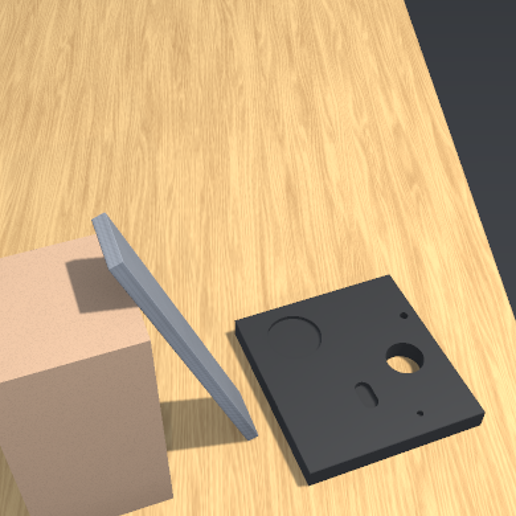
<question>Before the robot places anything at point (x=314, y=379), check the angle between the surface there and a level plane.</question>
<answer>0 degrees</answer>
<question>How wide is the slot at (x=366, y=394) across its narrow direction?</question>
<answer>0.5 inches</answer>
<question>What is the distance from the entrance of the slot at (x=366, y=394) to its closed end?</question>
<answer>0.2 inches</answer>
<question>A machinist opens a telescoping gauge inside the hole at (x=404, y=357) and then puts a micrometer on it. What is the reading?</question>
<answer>1.3 inches</answer>
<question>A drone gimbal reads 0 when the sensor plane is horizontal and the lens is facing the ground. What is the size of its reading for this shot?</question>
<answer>44 degrees</answer>
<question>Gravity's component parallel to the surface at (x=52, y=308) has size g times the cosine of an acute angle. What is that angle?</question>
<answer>90 degrees</answer>
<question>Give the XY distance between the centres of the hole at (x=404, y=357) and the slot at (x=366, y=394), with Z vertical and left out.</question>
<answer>2.0 inches</answer>
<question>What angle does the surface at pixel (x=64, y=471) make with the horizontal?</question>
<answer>90 degrees</answer>
